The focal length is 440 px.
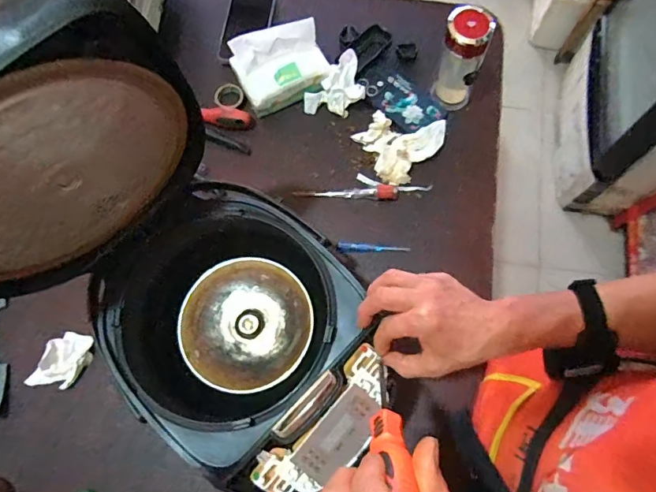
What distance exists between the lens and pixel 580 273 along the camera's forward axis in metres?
1.373

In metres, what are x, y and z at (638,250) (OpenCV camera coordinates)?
(0.952, 0.013, 1.264)

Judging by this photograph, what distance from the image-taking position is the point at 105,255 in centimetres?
51.3

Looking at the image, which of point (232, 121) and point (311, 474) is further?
point (232, 121)

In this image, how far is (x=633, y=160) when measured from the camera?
1099 millimetres

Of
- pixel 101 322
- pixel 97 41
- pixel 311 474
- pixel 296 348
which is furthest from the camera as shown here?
pixel 296 348

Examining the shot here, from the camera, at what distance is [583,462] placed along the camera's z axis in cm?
32.9

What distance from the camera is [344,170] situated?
2.360 ft

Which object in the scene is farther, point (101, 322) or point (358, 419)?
point (101, 322)

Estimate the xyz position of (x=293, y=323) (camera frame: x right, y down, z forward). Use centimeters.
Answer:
(-4.5, 10.6, 61.4)

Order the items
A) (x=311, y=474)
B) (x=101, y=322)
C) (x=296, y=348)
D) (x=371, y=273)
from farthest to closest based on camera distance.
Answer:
(x=371, y=273)
(x=296, y=348)
(x=101, y=322)
(x=311, y=474)

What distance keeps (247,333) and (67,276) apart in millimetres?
220

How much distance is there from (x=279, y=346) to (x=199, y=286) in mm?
135

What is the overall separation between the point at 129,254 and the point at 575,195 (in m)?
1.330

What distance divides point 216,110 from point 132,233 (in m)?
0.311

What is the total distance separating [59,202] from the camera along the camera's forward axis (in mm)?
421

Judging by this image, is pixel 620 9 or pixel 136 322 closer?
pixel 136 322

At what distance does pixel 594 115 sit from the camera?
1.295 m

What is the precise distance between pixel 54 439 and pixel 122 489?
12.3 cm

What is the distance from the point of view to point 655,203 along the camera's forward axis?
1224 millimetres

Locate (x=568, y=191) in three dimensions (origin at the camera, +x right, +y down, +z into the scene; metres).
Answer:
(0.789, -0.178, 1.376)

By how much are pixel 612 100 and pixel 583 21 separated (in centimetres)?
35.5

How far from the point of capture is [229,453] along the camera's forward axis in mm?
465
